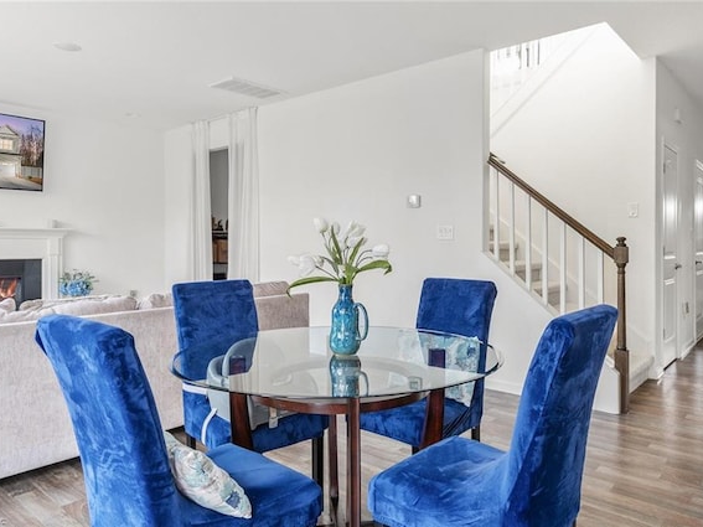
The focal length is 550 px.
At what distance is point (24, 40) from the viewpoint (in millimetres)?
3829

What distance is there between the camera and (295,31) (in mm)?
3645

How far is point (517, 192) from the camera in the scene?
516 centimetres

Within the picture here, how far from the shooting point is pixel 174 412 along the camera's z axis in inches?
119

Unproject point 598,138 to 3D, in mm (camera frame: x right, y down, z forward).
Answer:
(2051, -1041, 4509)

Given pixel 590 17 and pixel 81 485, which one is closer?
pixel 81 485

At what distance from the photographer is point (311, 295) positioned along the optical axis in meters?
5.25

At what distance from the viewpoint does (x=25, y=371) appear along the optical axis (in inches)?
96.8

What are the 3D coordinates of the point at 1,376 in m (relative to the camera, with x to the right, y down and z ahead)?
(-1.51, 0.49, 2.39)

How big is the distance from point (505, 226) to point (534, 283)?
2.87ft

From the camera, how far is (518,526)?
4.22 feet

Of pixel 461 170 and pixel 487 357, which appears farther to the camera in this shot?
pixel 461 170

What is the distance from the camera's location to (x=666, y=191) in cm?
444

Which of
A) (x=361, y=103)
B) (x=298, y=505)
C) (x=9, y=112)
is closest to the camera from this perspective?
(x=298, y=505)

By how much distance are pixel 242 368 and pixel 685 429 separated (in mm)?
2694

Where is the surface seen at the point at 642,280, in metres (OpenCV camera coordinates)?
(2.27, 0.14, 4.22)

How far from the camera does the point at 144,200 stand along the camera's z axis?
6872 mm

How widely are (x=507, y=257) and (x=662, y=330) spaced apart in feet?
4.56

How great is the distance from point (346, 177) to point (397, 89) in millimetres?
883

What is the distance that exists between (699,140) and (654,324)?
2.67m

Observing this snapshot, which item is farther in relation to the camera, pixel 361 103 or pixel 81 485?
pixel 361 103

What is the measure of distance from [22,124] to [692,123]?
6.86 metres

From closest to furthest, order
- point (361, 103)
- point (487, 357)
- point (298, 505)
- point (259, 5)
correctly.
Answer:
1. point (298, 505)
2. point (487, 357)
3. point (259, 5)
4. point (361, 103)
